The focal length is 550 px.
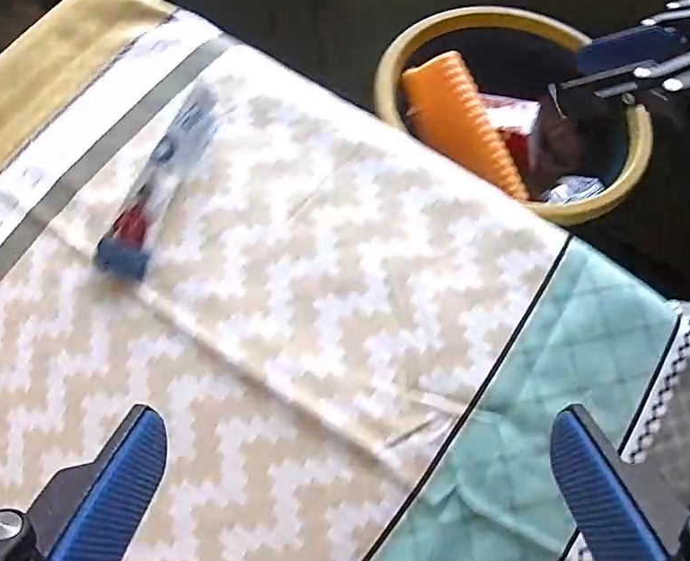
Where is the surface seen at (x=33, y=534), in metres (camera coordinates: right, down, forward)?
(-0.051, 0.041, 0.073)

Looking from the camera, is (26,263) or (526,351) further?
(26,263)

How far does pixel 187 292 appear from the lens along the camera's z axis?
298 mm

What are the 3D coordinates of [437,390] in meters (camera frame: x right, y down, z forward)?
(0.047, 0.056, 0.273)

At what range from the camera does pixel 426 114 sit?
431 mm

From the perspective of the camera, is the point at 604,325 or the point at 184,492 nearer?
the point at 184,492

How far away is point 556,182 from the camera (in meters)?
0.447

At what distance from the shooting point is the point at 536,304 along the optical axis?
290mm

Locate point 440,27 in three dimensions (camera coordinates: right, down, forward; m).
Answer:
(0.085, -0.226, 0.453)

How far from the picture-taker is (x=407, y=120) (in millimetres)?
445

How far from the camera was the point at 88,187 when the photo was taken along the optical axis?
0.330 metres

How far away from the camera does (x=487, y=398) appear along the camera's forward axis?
0.886 feet

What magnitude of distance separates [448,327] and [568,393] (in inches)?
2.89

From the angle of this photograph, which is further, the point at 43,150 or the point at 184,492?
the point at 43,150

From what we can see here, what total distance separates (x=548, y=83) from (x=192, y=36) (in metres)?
0.328

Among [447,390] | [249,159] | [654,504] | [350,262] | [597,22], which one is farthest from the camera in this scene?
[597,22]

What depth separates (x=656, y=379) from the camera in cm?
26.9

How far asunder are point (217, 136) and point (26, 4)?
1.628m

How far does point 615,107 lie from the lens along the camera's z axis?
0.229 meters

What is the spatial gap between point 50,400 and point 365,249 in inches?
7.80

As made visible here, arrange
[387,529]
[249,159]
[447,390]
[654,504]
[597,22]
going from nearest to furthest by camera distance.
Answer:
[654,504]
[387,529]
[447,390]
[249,159]
[597,22]

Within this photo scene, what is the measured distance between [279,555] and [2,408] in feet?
0.589

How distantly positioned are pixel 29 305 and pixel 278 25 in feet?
2.848
